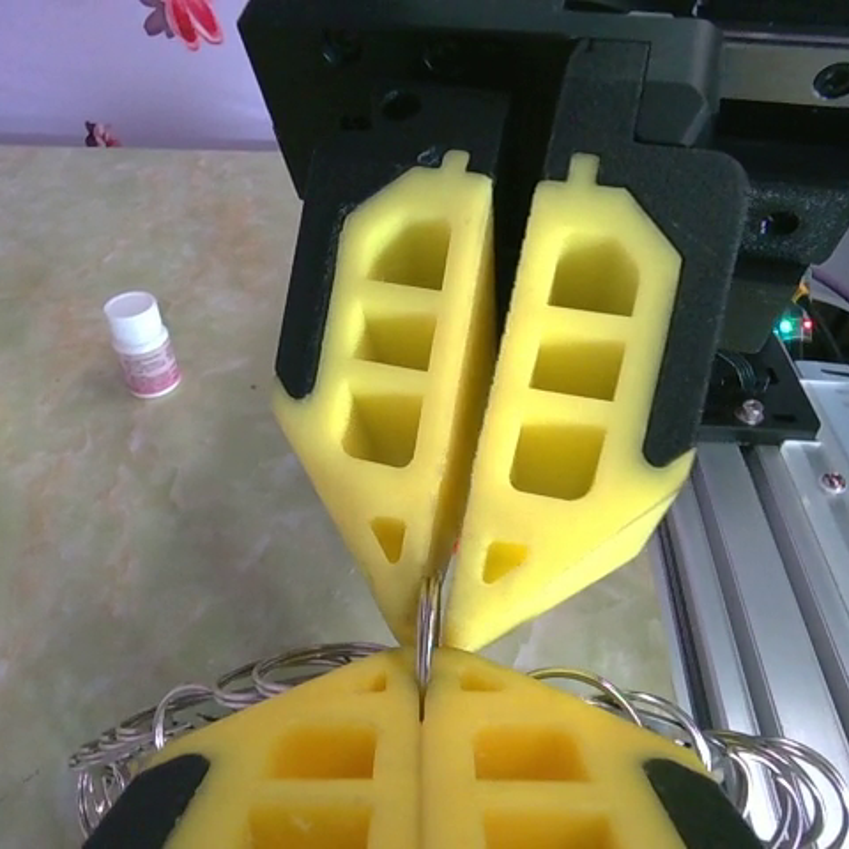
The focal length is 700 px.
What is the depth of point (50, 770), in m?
0.23
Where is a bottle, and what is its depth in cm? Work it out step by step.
Pixel: (140, 336)
Edges: (125, 292), (159, 395)
Size in pixels = sqrt((159 - 125)**2 + (395 - 292)**2) = 108 px
Actual size ~ 5.6 cm
Depth = focal length * actual size / size in pixels = 700 * 5.6 / 108 = 36.3 cm
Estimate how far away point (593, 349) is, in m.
0.09
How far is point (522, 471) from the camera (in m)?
0.10
